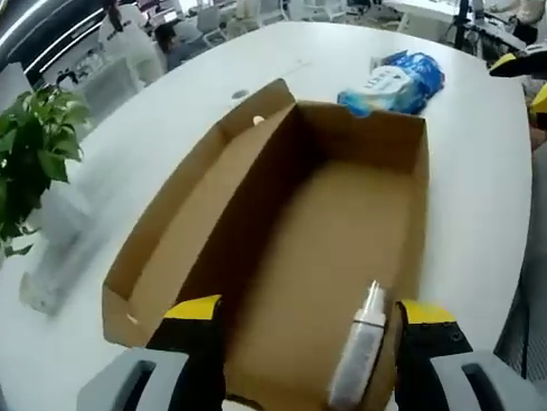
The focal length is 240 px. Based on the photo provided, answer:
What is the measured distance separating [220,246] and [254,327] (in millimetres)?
88

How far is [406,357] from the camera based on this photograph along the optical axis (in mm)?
62

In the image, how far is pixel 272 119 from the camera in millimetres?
273

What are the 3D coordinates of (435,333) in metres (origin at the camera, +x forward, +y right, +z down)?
(0.066, 0.061, 0.051)

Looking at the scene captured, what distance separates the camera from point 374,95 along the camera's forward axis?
293 millimetres

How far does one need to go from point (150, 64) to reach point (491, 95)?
2849mm

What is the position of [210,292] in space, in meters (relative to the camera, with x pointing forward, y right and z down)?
(0.187, -0.054, 0.073)

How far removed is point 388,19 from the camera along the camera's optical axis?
293.7 centimetres

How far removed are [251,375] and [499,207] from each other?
35.2cm

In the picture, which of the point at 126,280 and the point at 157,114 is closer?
the point at 126,280

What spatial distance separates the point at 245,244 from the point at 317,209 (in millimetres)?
95

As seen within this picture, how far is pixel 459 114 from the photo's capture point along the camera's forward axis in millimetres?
315

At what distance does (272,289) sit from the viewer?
0.229 metres

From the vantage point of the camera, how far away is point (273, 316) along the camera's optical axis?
0.212 metres

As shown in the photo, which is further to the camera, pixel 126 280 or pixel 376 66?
pixel 376 66

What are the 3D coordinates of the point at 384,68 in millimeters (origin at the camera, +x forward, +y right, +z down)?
(324, 181, -234)

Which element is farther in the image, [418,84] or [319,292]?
[418,84]

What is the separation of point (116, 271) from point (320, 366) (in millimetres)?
251

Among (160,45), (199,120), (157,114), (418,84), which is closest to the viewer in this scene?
(418,84)

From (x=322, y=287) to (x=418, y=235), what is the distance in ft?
0.344

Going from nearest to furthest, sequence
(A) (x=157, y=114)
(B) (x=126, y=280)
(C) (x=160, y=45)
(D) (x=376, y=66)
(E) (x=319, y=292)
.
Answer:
(E) (x=319, y=292) < (B) (x=126, y=280) < (D) (x=376, y=66) < (A) (x=157, y=114) < (C) (x=160, y=45)

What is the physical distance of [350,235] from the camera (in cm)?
24.0

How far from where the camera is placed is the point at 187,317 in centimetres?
8.8
